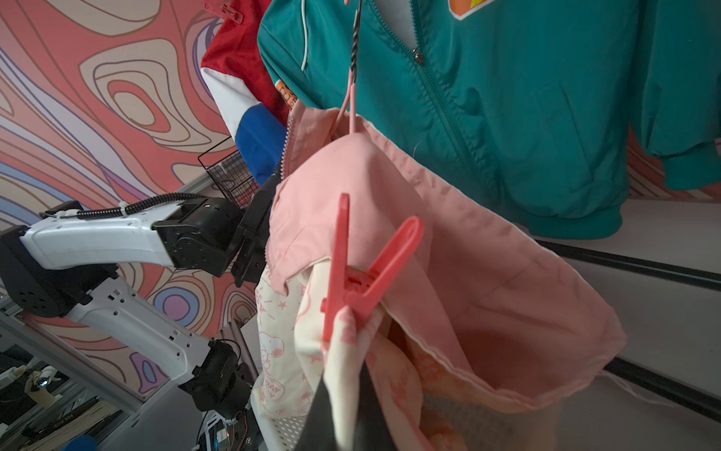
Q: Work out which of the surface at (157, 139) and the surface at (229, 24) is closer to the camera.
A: surface at (229, 24)
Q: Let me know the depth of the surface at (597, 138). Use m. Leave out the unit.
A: 0.271
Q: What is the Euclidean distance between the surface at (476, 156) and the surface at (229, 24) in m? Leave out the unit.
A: 0.389
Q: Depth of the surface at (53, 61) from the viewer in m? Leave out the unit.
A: 0.511
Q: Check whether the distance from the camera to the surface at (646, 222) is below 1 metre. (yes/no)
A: Yes.
